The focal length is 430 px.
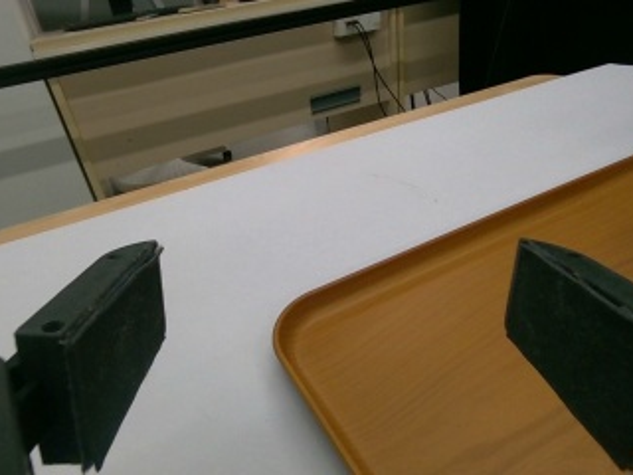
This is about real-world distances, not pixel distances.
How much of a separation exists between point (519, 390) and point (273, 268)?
6.08 inches

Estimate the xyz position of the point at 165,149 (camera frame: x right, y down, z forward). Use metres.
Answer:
(-0.495, -0.288, 1.367)

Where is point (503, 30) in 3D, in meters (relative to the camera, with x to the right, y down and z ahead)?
(0.556, -0.618, 1.308)

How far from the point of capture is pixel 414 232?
0.297 meters

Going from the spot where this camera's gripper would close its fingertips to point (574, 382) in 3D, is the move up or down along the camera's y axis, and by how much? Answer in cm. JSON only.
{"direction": "down", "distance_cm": 2.1}

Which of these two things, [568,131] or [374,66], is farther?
[374,66]

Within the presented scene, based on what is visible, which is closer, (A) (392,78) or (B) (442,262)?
(B) (442,262)

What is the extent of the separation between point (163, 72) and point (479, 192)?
118.2cm

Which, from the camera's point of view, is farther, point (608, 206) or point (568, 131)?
point (568, 131)

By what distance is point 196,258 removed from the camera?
0.299m

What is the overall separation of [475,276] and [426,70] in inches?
62.47

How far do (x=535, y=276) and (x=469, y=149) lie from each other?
34.3cm

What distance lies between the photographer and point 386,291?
9.54 inches

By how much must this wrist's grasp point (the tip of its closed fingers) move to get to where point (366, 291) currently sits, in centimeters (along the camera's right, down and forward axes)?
(2.5, 2.4, 12.9)

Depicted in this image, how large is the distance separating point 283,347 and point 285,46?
136.0 centimetres

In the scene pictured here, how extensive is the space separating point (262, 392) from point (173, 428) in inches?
1.62

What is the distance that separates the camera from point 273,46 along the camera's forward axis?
4.483ft

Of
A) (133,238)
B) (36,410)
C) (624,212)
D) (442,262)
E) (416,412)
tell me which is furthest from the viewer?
(133,238)

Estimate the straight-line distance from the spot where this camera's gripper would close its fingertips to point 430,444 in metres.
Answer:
0.096

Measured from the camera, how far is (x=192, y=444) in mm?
174

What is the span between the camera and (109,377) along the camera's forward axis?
0.071 m

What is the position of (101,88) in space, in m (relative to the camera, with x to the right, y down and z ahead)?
(-0.623, -0.433, 1.196)

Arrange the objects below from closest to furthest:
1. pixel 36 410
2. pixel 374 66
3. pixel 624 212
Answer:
pixel 36 410 → pixel 624 212 → pixel 374 66

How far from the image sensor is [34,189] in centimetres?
118.8

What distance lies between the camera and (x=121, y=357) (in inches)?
2.96

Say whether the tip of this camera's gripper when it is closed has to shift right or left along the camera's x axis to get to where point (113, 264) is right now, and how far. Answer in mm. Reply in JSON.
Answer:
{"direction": "left", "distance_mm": 44}

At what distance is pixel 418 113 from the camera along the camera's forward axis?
591mm
